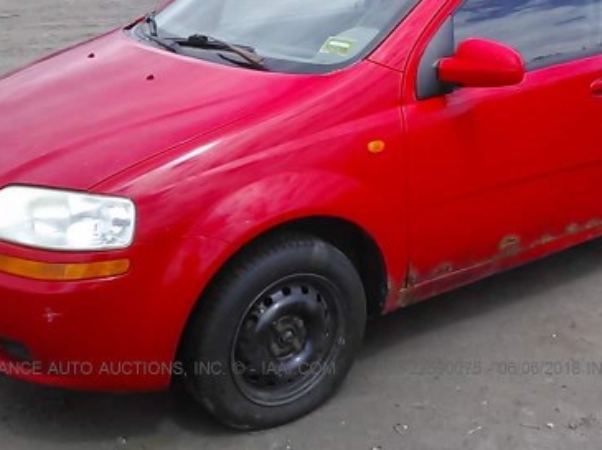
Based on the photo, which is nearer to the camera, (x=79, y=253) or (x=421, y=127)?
(x=79, y=253)

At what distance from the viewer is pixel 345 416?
10.8 feet

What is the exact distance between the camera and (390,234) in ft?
10.7

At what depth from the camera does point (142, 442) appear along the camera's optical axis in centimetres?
315

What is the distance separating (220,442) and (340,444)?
0.40m

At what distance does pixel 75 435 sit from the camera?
318cm

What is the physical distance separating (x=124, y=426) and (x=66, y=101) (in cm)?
115

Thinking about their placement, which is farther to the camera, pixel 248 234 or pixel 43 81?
pixel 43 81

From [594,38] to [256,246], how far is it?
6.06ft

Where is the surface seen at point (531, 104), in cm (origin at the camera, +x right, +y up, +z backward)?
(91, 47, -356)

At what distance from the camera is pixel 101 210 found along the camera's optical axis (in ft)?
9.13

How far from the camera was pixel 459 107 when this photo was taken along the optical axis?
3.35m

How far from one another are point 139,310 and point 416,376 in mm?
1233

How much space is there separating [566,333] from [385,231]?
115cm

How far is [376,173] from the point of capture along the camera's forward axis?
3.18 m

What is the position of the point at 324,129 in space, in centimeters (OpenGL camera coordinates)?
(8, 32, -306)

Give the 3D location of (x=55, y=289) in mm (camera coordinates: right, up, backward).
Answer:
(-716, -186, -2766)

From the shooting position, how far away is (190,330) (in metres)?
2.98

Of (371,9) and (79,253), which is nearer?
(79,253)

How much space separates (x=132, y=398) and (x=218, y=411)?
17.8 inches

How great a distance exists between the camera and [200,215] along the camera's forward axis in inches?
111
